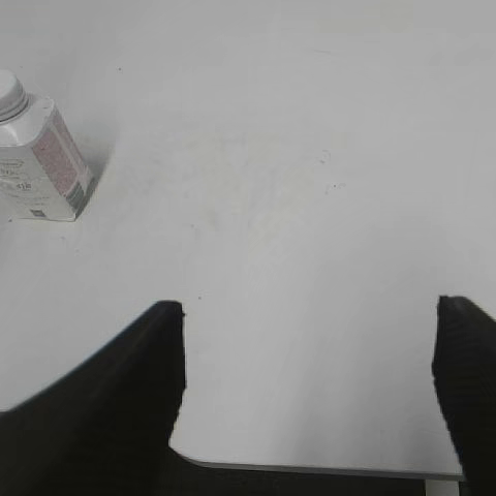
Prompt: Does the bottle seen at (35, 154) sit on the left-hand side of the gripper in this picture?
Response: yes

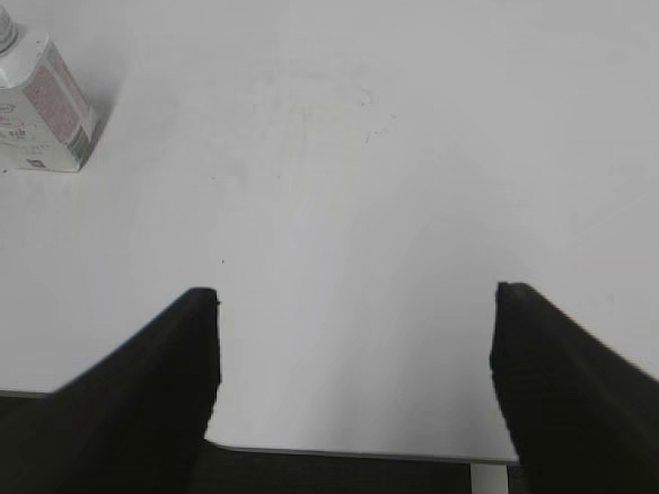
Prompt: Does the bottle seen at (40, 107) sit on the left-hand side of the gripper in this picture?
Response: yes

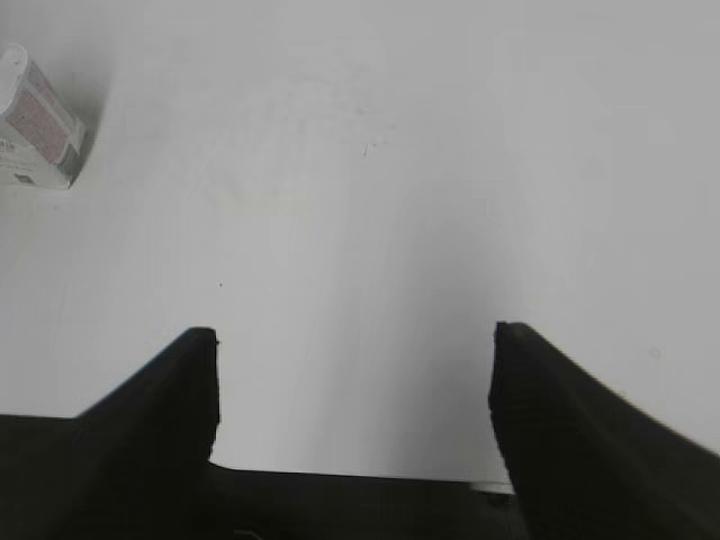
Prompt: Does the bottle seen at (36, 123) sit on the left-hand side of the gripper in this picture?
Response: yes

